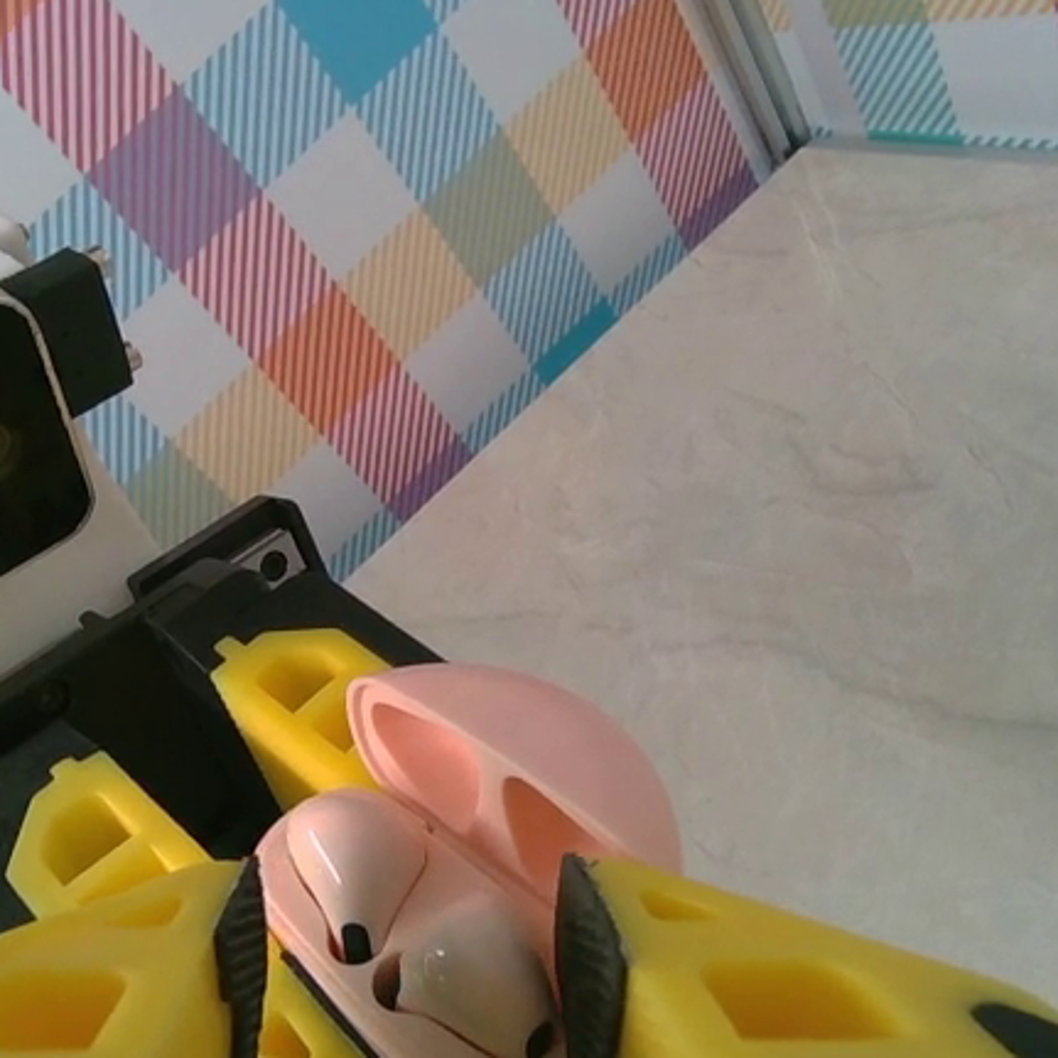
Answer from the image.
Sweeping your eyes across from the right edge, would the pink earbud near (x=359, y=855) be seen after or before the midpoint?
after

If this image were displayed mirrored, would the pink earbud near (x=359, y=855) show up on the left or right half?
right

